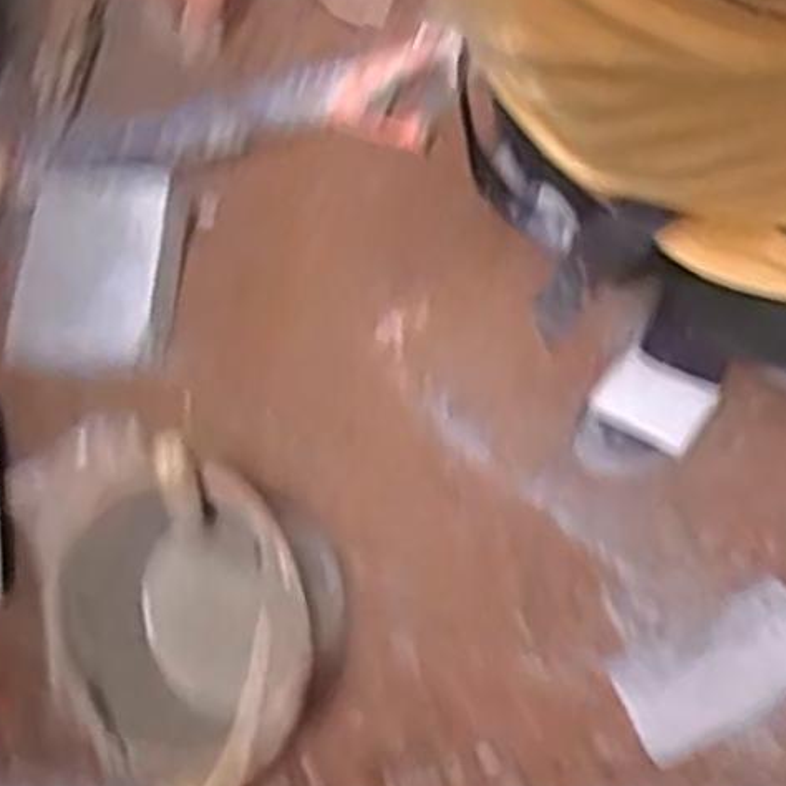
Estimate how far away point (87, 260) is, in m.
1.370
